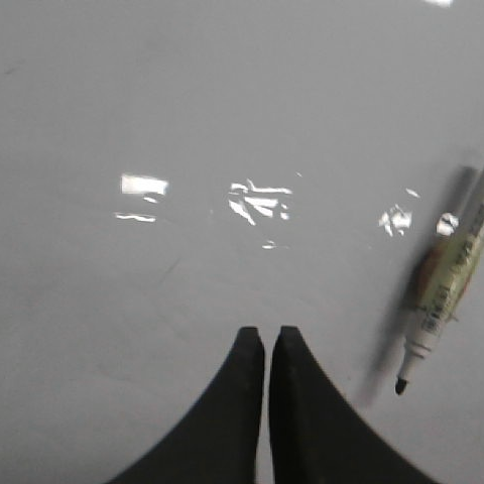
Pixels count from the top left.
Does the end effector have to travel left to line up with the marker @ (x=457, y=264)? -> No
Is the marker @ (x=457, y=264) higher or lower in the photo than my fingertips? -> Higher
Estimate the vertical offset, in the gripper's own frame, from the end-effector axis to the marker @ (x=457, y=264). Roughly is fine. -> Down: 3 cm
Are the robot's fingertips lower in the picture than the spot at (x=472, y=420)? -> No
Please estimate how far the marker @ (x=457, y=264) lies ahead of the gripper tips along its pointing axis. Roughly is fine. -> 11 cm
